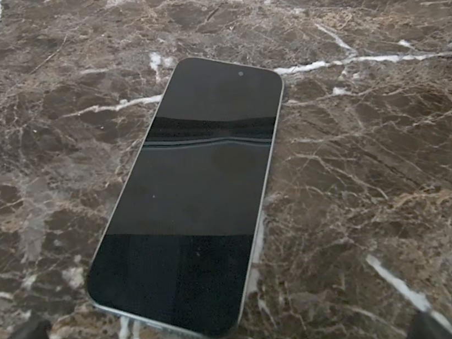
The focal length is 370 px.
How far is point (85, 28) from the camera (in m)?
0.28
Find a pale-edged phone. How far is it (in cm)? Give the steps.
Pixel: (191, 198)
Endpoints: (158, 326), (210, 60)
Size in the image = √((210 - 158)² + (326 - 60)²) = 271 px
Real size ≈ 14.2 cm
Depth = focal length · real size / size in the image = 370 · 14.2 / 271 = 19.4 cm
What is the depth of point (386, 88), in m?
0.24
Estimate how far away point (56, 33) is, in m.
0.27
